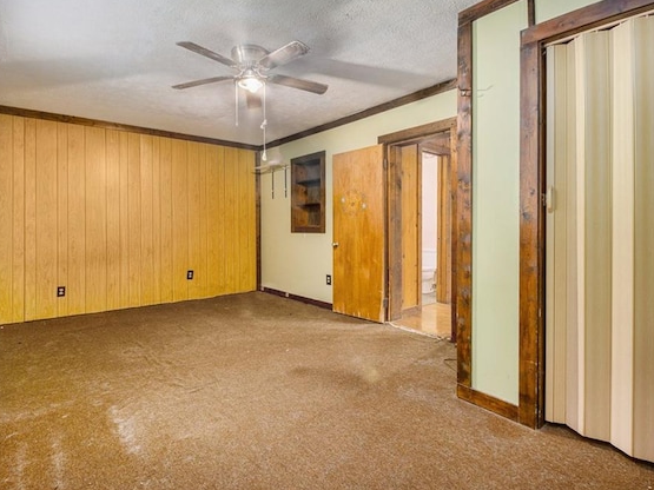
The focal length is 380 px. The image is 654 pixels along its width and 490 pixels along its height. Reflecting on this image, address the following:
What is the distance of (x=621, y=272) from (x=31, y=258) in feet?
15.7

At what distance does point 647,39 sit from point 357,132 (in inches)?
108

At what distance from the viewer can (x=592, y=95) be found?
173cm

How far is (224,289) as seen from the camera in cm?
526

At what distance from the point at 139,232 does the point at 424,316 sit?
346 centimetres

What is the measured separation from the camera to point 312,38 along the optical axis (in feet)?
8.03

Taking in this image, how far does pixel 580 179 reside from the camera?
69.7 inches

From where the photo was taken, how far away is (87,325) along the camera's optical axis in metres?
3.63

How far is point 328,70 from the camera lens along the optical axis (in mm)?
2945

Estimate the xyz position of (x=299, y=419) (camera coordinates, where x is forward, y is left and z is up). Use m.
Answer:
(1.92, 0.14, -0.88)

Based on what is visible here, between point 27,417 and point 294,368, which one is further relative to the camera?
point 294,368

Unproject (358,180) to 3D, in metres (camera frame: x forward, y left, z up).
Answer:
(4.01, -0.33, 0.68)

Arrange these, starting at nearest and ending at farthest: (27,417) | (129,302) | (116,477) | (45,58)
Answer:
(116,477) → (27,417) → (45,58) → (129,302)

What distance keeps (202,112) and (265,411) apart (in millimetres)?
3111

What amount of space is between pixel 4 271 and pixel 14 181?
904 millimetres

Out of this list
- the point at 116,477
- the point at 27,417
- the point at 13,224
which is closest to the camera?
the point at 116,477

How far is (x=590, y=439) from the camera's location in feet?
5.85

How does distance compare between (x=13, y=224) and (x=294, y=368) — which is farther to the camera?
(x=13, y=224)

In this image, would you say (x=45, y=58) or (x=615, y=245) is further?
(x=45, y=58)

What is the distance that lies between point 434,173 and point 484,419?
16.2 feet

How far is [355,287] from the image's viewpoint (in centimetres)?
409

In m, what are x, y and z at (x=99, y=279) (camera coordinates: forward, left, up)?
(4.19, 2.60, -0.40)

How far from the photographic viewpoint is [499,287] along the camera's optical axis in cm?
204
